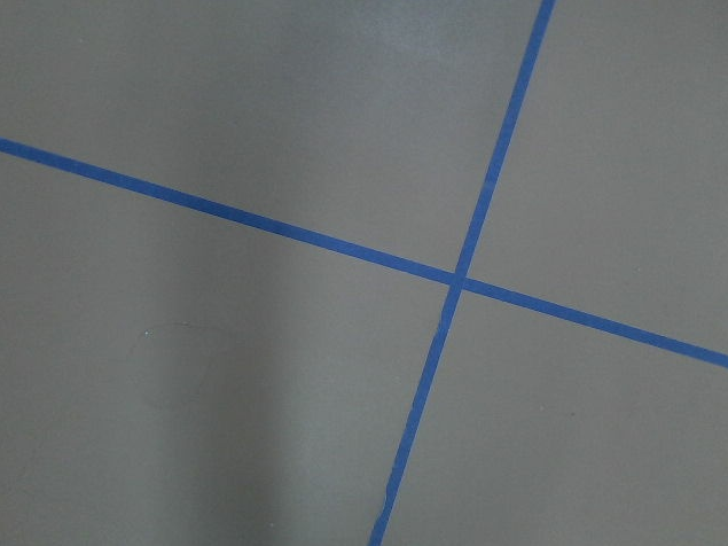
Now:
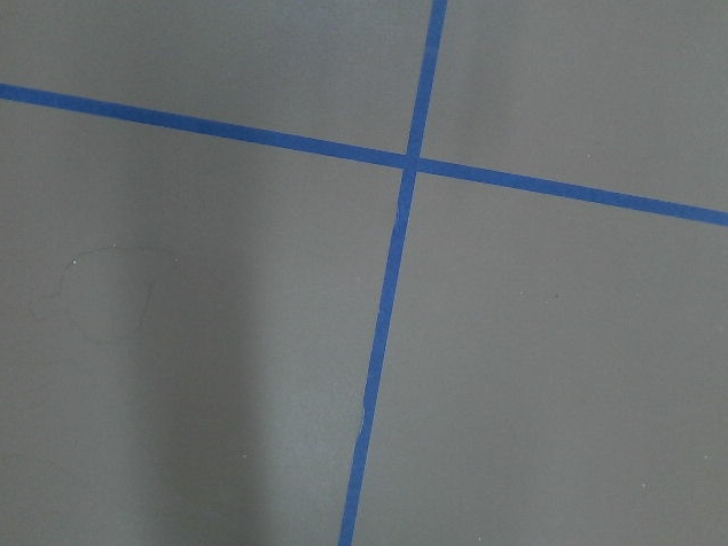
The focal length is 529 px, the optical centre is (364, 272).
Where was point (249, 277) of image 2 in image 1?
[299, 364]
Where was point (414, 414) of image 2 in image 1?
[430, 505]
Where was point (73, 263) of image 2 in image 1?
[145, 333]
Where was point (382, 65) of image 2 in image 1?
[443, 193]
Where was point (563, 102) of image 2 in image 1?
[600, 244]
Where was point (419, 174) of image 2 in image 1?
[463, 292]
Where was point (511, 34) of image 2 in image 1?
[561, 180]
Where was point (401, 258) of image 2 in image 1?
[438, 364]
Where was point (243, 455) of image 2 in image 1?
[271, 524]
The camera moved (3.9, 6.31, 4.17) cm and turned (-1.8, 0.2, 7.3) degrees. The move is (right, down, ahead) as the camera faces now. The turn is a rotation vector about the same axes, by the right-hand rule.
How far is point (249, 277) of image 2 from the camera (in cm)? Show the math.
Match in image 1: (299, 364)
Lens distortion: small
Corrected for the turn = (299, 364) rotated by (1.8, -0.2, -7.3) degrees = (309, 355)
Shift in y = 355 - 277 = 78 px
Pixels from centre = 355 - 272 = 83 px
Depth = (focal length * move down - pixels from centre * move ahead) / shift = (529 * 6.31 - 83 * 4.17) / 78 = (3337.99 - 346.11) / 78 = 2991.88 / 78 = 38.4 cm
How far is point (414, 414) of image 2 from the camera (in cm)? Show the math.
Match in image 1: (430, 505)
Lens distortion: small
Corrected for the turn = (430, 505) rotated by (1.8, -0.2, -7.3) degrees = (455, 475)
Shift in y = 475 - 414 = 61 px
Pixels from centre = 475 - 272 = 203 px
Depth = (focal length * move down - pixels from centre * move ahead) / shift = (529 * 6.31 - 203 * 4.17) / 61 = (3337.99 - 846.51) / 61 = 2491.48 / 61 = 40.8 cm
